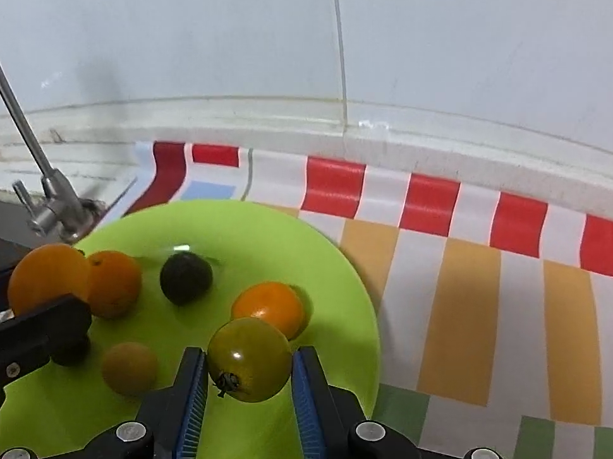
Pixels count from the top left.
If the robot picked up the small orange @ (114, 284), which horizontal direction would it need to carry it to reach the greenish tomato @ (248, 367)? Answer: right
Toward which side of the image, left or right, must the striped cloth @ (528, 300) move to be horizontally centred? Answer: left
Which horizontal direction in the frame leads the tan round fruit @ (130, 367) to the striped cloth @ (528, 300)? Answer: right
